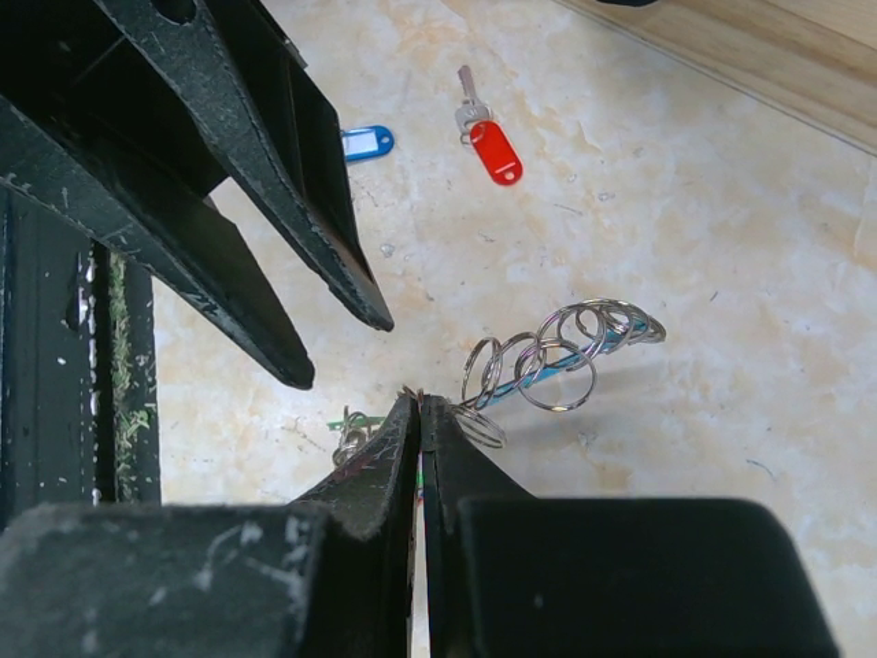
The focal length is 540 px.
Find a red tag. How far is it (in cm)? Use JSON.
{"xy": [491, 144], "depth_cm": 35.8}
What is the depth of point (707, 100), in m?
0.352
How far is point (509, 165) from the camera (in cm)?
35.4
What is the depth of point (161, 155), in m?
0.150
